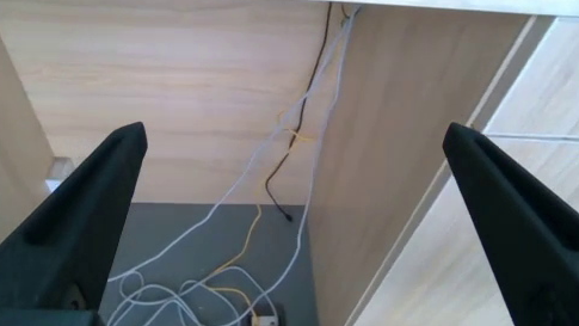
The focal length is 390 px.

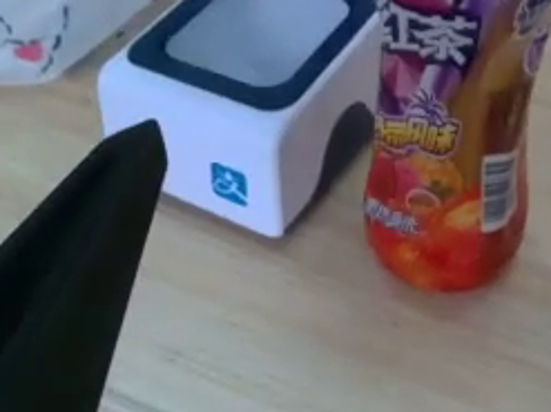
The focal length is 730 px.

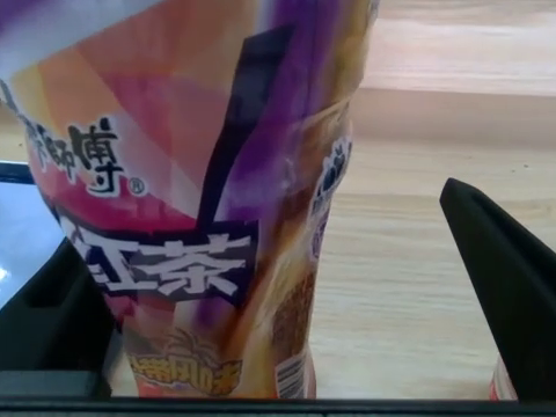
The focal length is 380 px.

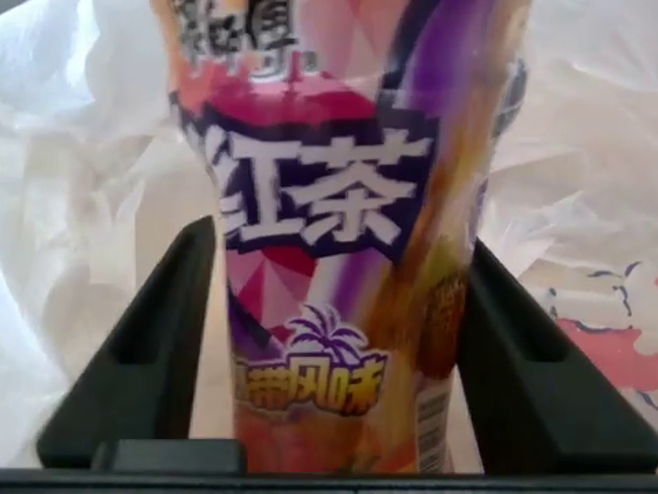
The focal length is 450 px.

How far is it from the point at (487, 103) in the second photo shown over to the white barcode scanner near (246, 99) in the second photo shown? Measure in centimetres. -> 11.1 cm.
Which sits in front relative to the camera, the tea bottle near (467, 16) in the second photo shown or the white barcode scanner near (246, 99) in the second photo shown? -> The tea bottle.
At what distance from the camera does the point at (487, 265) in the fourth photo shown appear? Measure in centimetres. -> 10.4 cm.
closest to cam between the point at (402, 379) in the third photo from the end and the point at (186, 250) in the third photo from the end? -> The point at (402, 379) in the third photo from the end.
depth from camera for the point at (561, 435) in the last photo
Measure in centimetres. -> 6.9 cm.
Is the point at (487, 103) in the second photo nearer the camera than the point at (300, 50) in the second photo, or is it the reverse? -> The point at (487, 103) in the second photo.
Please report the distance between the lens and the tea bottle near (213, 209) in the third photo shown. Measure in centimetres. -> 5.4 cm.
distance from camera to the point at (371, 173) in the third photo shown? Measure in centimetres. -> 32.1 cm.
